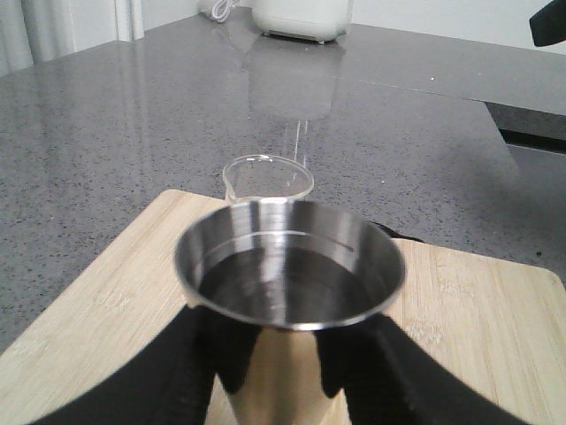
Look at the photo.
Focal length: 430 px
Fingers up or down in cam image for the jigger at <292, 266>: up
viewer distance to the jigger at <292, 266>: 11 cm
